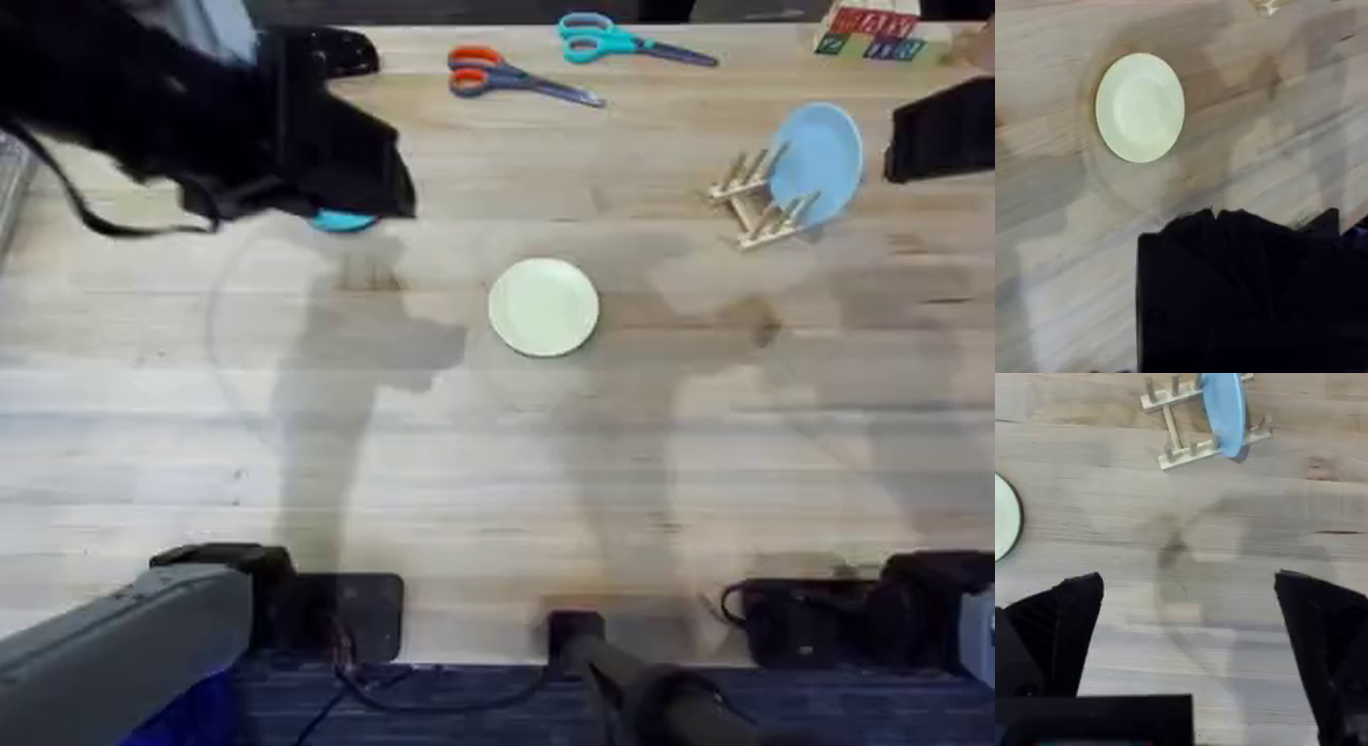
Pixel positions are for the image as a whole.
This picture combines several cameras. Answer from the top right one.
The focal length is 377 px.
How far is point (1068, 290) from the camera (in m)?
0.396
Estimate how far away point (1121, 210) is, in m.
0.419
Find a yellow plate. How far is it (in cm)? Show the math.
Location: (1141, 107)
Edges: (1139, 53), (1139, 163)
Size in pixels = 163 - 53 = 110 px
Actual size ~ 11.6 cm
Distance = focal length * actual size / size in pixels = 377 * 11.6 / 110 = 39.8 cm
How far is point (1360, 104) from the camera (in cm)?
66.3
